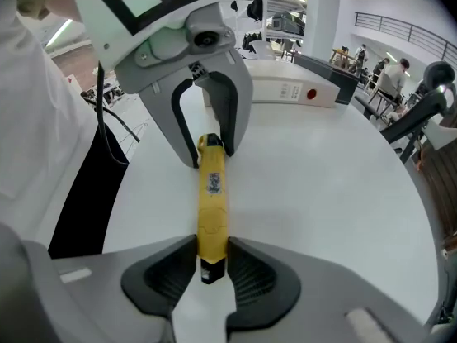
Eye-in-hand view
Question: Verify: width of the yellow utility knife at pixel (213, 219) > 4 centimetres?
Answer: no

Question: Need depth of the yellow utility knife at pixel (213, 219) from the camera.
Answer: approximately 0.095 metres

